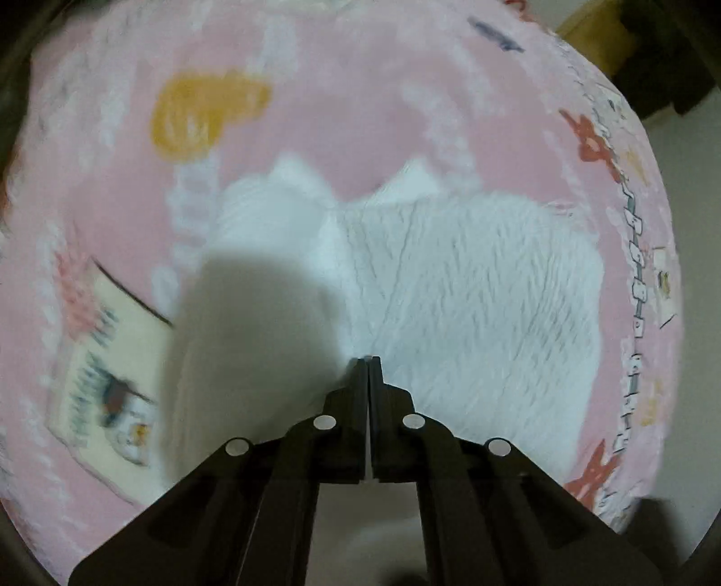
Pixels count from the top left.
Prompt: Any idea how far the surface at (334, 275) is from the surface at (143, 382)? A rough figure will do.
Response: 15 cm

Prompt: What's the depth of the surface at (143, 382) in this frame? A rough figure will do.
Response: 14 cm

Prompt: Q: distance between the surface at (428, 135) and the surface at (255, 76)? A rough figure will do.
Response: 17 cm

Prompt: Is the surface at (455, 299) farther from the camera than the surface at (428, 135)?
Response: no

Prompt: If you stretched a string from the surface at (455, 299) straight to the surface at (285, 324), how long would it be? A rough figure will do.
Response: 11 cm

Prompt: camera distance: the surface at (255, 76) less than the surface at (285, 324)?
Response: no

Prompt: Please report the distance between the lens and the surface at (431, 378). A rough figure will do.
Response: 16 cm

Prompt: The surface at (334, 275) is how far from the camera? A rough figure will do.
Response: 16 cm

